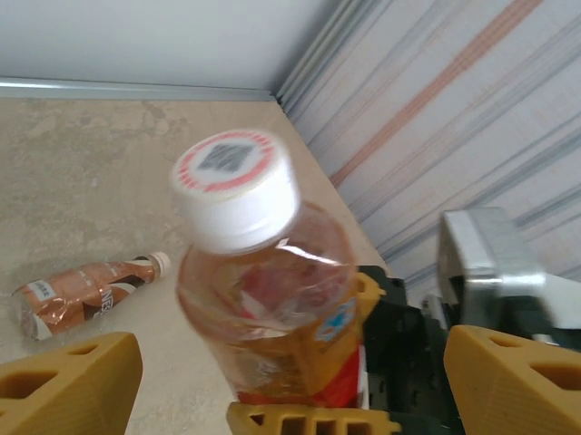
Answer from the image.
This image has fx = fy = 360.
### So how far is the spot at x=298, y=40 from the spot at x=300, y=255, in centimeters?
85.7 cm

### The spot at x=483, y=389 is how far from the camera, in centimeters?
7.7 cm

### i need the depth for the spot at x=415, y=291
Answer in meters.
0.804 m

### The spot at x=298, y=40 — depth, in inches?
33.6 in

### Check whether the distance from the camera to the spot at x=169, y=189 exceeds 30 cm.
Yes

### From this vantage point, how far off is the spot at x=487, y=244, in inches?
5.0 in

